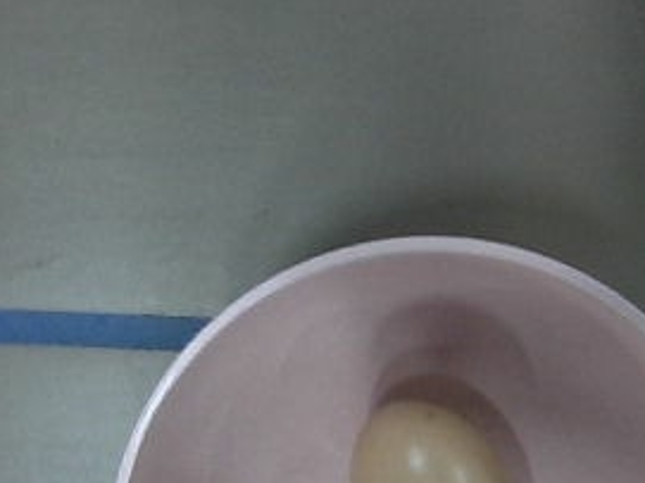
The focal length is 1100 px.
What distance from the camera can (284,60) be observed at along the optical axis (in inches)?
12.21

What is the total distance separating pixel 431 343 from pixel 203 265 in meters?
0.07

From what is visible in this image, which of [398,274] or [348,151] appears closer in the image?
[398,274]

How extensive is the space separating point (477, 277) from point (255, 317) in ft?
0.18

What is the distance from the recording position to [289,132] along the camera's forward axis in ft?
1.02

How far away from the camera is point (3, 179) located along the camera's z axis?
0.32 meters

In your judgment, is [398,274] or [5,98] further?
[5,98]

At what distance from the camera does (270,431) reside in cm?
30.0

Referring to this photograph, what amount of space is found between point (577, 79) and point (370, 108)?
58 millimetres

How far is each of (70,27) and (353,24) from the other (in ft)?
0.25

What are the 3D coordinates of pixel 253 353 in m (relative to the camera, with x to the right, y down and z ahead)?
(-0.017, 0.028, 0.274)

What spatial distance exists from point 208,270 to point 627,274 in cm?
11.9

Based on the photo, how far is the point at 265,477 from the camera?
0.30 m

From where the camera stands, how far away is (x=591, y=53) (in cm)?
30.4

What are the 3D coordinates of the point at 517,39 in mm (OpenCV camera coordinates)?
(54, -55, 305)

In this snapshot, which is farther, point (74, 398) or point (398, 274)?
point (74, 398)

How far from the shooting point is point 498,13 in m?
0.30

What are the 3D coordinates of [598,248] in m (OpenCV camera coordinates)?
(0.078, 0.002, 0.308)

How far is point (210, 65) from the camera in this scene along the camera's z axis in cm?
31.2

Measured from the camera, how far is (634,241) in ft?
1.01

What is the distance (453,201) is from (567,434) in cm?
7.2
